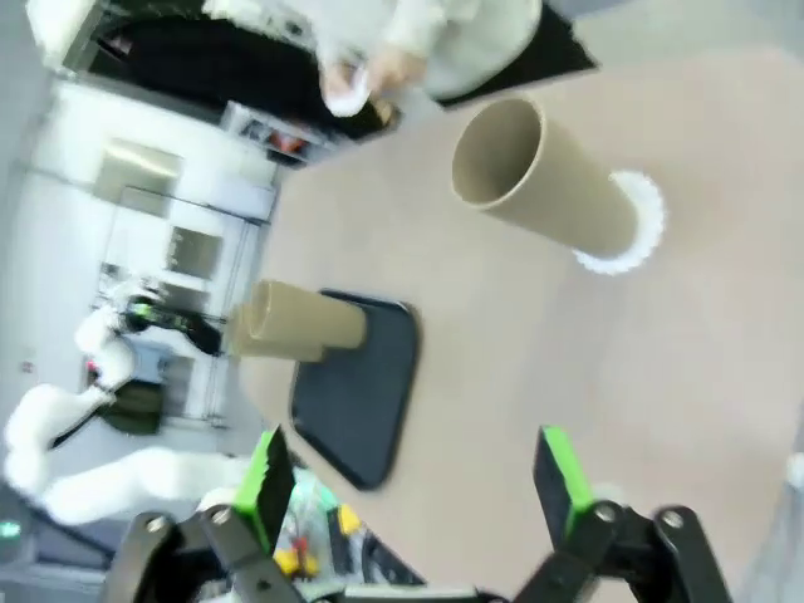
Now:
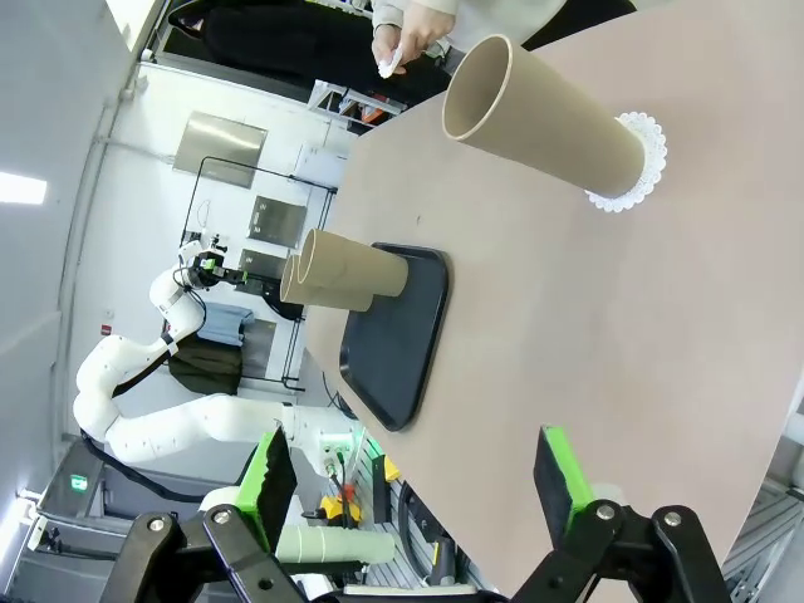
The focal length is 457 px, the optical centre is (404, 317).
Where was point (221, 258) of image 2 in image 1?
[155, 302]
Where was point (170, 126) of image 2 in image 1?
[85, 151]
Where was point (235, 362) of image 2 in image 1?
[155, 399]
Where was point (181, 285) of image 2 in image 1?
[113, 330]
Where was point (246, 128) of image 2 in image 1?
[165, 155]
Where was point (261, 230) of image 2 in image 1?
[179, 262]
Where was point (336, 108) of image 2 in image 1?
[255, 136]
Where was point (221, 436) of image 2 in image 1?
[163, 494]
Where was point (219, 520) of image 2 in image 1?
on the gripper
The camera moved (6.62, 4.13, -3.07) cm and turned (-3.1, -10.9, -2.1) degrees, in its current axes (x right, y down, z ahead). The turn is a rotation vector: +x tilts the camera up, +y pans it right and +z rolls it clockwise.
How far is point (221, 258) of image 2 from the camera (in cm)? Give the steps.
In image 1: (155, 302)
Lens distortion: too large to triangulate
Depth by eye ≈ 108.0 cm
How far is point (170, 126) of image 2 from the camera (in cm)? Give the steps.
In image 1: (85, 151)
Lens distortion: too large to triangulate
Depth by eye ≈ 375.9 cm
